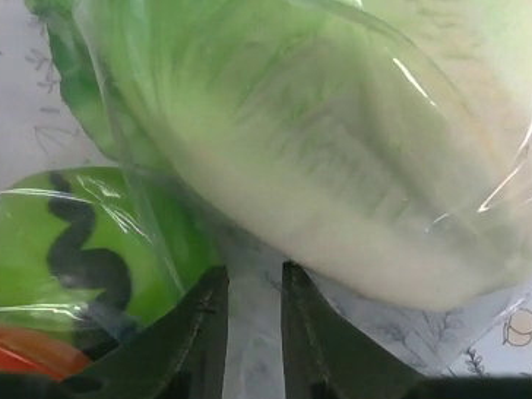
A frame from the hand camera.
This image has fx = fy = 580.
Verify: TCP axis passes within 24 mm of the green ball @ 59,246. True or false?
False
